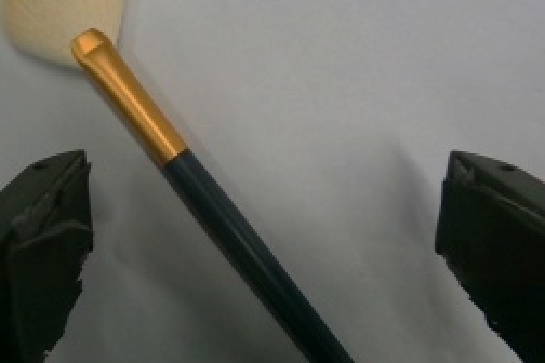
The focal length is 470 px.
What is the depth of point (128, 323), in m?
0.110
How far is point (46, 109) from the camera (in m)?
0.113
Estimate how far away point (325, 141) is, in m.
0.111
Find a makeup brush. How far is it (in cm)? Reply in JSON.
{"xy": [63, 1], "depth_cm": 11.0}
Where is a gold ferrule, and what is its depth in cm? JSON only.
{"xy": [98, 55], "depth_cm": 10.8}
